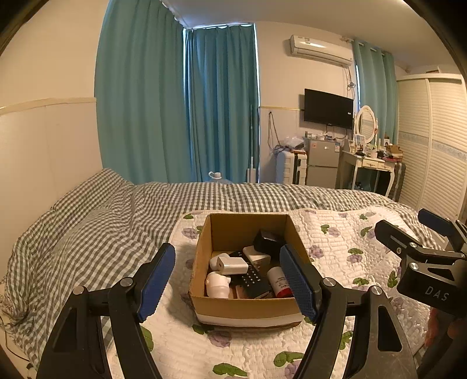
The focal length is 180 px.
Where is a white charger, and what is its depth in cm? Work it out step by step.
Position in the image: (233, 265)
Opposite edges: (216, 265), (248, 265)
Apparent span = 248 - 216 = 32 px
Real span ≈ 6.0 cm
Distance = focal length * real span / apparent span = 180 * 6.0 / 32 = 33.8 cm
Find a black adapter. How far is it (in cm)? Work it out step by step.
Position in the image: (267, 240)
Opposite edges: (263, 253), (273, 233)
Apparent span = sqrt((273 - 263)^2 + (253 - 233)^2) = 22 px
Real span ≈ 4.8 cm
Distance = focal length * real span / apparent span = 180 * 4.8 / 22 = 39.3 cm
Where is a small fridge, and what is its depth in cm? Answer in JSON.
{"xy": [322, 163], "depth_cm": 178.5}
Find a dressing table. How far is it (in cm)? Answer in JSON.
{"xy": [369, 163], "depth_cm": 158.7}
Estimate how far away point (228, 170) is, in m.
2.421
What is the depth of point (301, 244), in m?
0.292
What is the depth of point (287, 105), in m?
1.931
